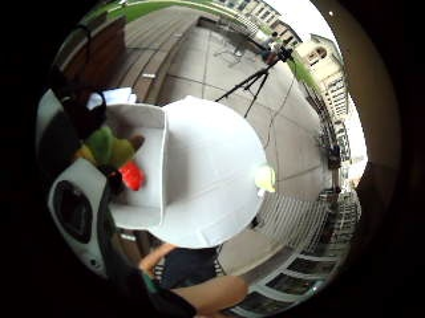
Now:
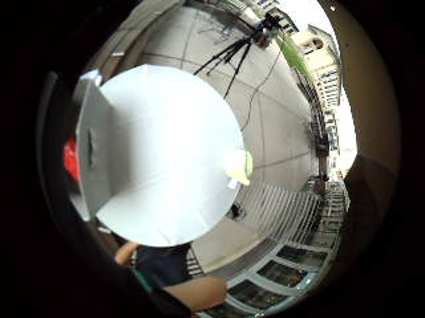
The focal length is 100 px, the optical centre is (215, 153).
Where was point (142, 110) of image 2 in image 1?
[196, 137]
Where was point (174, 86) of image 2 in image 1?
[218, 119]
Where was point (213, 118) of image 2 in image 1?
[245, 143]
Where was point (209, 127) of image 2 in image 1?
[243, 151]
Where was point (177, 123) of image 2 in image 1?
[222, 148]
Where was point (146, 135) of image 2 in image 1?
[200, 156]
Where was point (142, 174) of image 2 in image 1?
[196, 186]
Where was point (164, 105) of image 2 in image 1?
[212, 134]
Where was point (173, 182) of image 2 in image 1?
[218, 192]
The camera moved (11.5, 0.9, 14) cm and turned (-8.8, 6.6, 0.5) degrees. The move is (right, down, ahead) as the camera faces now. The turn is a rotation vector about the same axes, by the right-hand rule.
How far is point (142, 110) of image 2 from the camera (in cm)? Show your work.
In image 1: (196, 137)
Lens distortion: too large to triangulate
Depth ~ 28.3 cm
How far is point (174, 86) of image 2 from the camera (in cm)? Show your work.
In image 1: (218, 119)
Lens distortion: too large to triangulate
Depth ~ 32.1 cm
